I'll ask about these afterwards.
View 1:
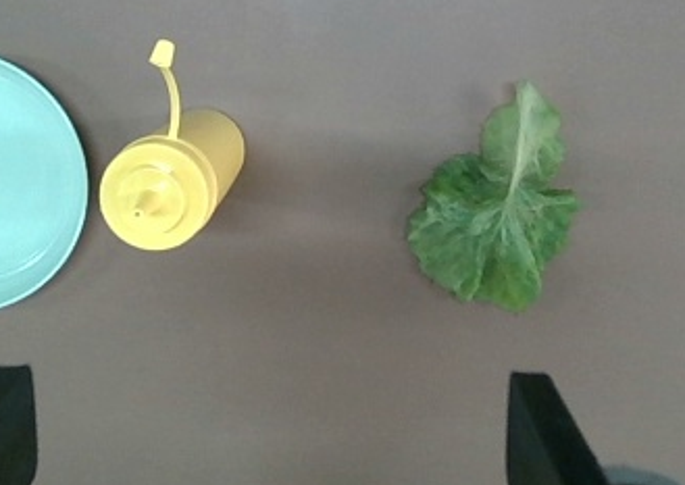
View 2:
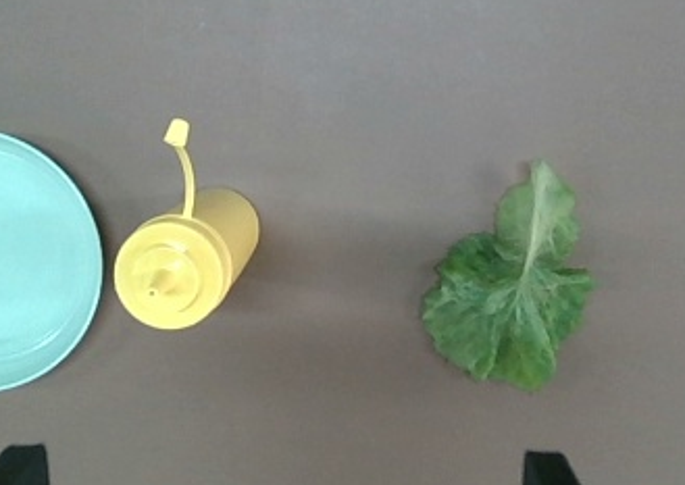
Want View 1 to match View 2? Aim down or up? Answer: Up.
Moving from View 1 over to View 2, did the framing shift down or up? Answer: Up.
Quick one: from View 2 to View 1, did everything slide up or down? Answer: Up.
